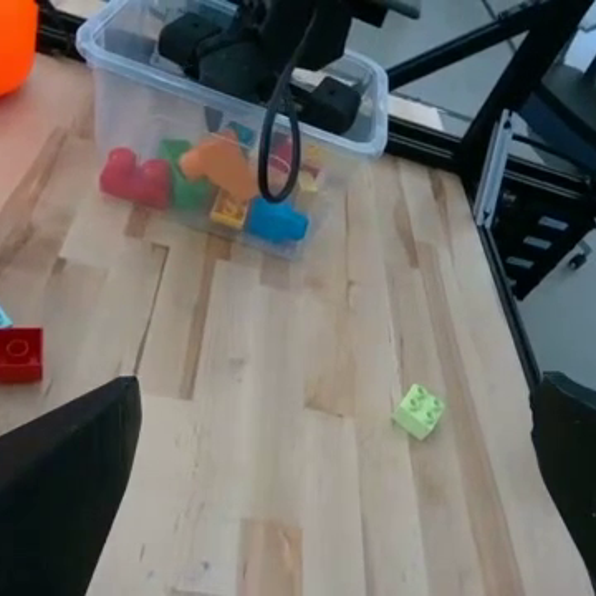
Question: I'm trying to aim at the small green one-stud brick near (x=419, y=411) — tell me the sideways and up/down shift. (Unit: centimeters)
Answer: 10.0 cm right and 17.6 cm down to line up with the small green one-stud brick near (x=419, y=411).

